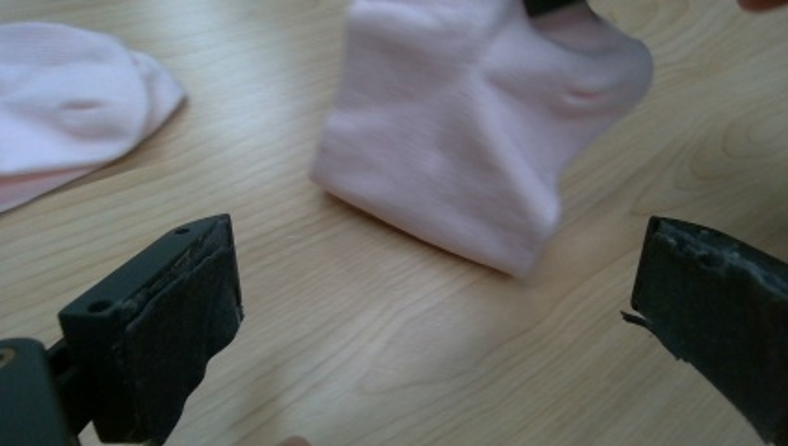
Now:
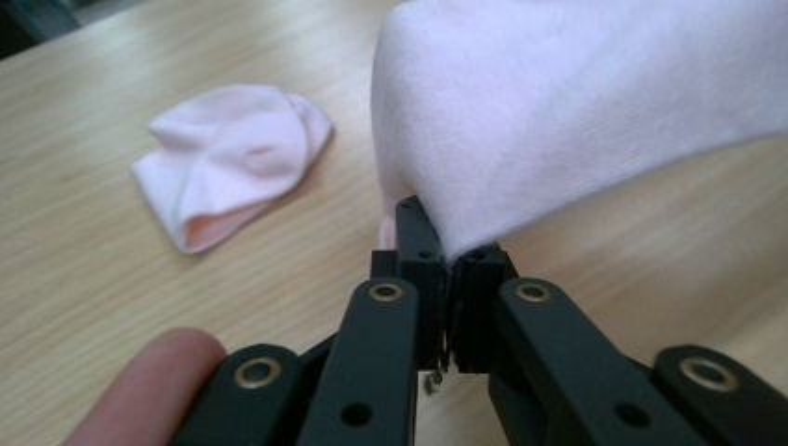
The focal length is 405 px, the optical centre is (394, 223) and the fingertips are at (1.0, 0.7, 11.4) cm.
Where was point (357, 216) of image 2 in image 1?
[202, 195]
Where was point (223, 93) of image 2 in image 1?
[38, 30]
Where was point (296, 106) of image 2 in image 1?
[140, 65]
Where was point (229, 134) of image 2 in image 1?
[39, 81]
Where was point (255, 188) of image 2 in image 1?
[69, 150]
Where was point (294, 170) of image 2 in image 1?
[126, 134]
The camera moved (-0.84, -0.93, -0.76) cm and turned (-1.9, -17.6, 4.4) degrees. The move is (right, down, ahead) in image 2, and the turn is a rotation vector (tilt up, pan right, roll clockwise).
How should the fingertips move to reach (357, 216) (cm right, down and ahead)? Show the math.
Match in image 1: (202, 195)
Lens distortion: small
With the camera's turn undone = (202, 195) rotated by (1.9, 17.6, -4.4) degrees = (337, 193)
Disparity in y = 193 - 216 = -23 px
Pixels from centre = 193 - 223 = -30 px
Depth = (focal length * move down - pixels from centre * move ahead) / disparity = (405 * (-0.93) - (-30) * (-0.76)) / (-23) = (-376.65 - 22.8) / (-23) = -399.45 / (-23) = 17.4 cm
Right of the camera = (x - centre x) * depth / focal length = (357 - 394) * 17.4 / 405 = -1.6 cm
Down from the camera = (y - centre y) * depth / focal length = (216 - 223) * 17.4 / 405 = -0.3 cm
Offset = (right, down, depth) - fingertips = (-1.6, -0.3, 17.4) - (1.0, 0.7, 11.4) = (-2.6, -1.0, 6.0) cm
Is that point where the fingertips would close? no
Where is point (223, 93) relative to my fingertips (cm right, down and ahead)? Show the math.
Match in image 1: (38, 30)
Lens distortion: small
With the camera's turn undone = (38, 30) rotated by (1.9, 17.6, -4.4) degrees = (202, 70)
Disparity in y = 70 - 93 = -23 px
Pixels from centre = 70 - 223 = -153 px
Depth = (focal length * move down - pixels from centre * move ahead) / disparity = (405 * (-0.93) - (-153) * (-0.76)) / (-23) = (-376.65 - 116.28) / (-23) = -492.93 / (-23) = 21.4 cm
Right of the camera = (x - centre x) * depth / focal length = (223 - 394) * 21.4 / 405 = -9.0 cm
Down from the camera = (y - centre y) * depth / focal length = (93 - 223) * 21.4 / 405 = -6.9 cm
Offset = (right, down, depth) - fingertips = (-9.0, -6.9, 21.4) - (1.0, 0.7, 11.4) = (-10.0, -7.6, 10.0) cm
Is that point where the fingertips would close? no
